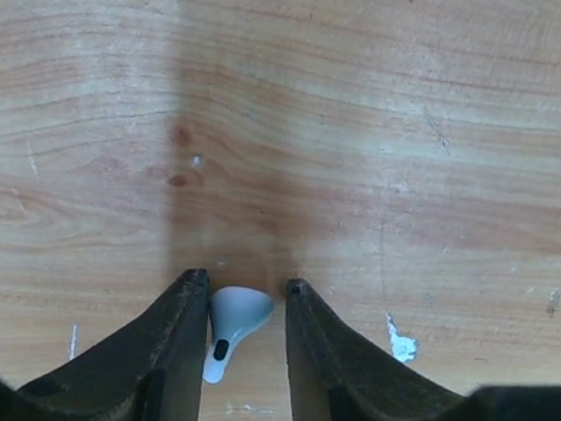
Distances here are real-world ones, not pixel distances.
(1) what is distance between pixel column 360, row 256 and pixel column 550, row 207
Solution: 0.05m
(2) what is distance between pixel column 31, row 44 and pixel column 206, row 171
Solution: 0.05m
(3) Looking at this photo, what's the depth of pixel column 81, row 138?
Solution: 0.13m
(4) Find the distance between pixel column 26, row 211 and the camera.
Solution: 0.14m
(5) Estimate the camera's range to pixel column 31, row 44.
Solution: 0.12m
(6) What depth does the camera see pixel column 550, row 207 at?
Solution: 0.15m
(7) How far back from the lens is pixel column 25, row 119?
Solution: 0.13m
